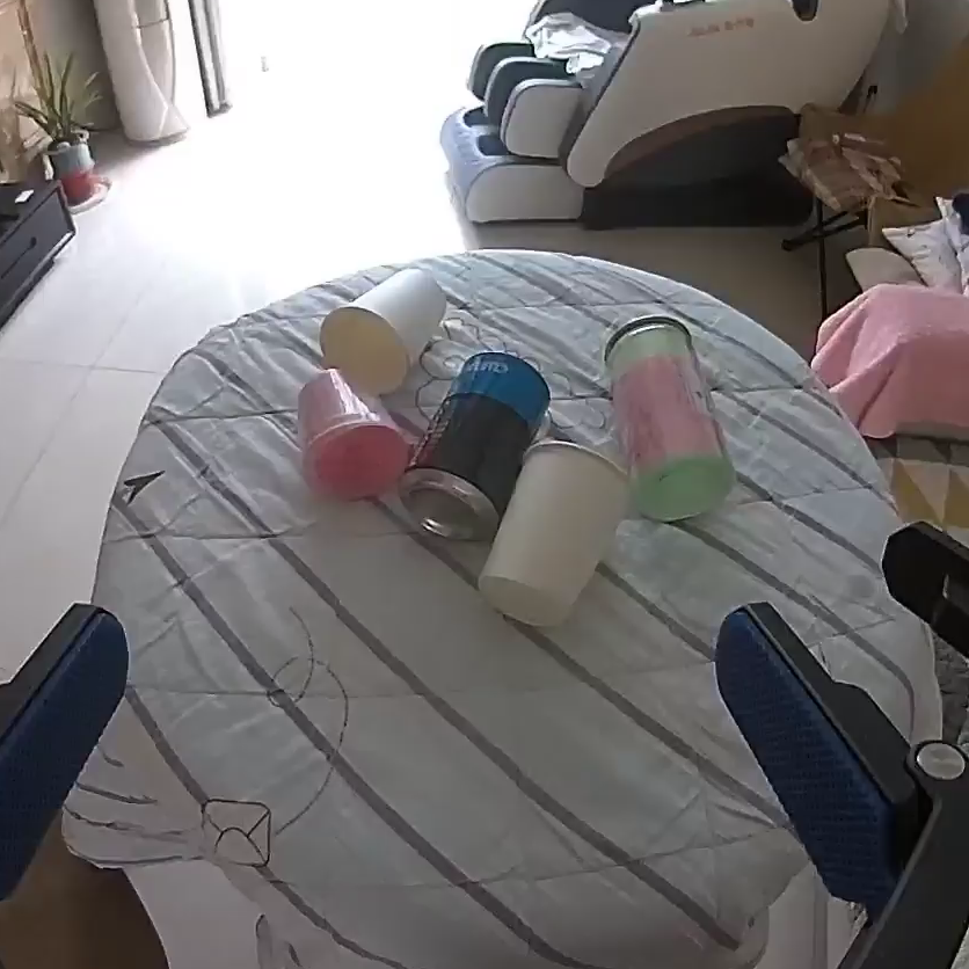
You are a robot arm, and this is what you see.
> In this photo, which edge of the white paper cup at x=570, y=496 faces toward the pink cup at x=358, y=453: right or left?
left
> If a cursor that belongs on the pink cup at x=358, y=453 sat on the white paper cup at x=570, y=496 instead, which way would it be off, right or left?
right
